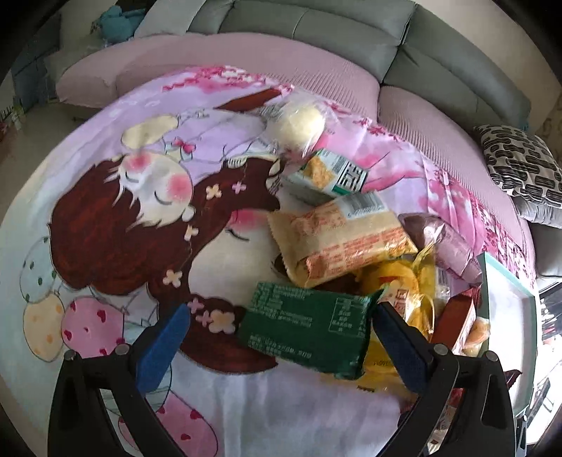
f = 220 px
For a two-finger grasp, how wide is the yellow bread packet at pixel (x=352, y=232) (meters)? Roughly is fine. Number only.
0.05

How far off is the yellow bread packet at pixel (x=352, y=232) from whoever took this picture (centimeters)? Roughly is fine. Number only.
13

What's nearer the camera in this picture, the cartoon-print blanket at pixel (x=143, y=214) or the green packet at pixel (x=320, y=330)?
green packet

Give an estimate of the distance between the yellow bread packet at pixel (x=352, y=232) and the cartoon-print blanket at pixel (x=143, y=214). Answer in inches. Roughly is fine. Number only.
6

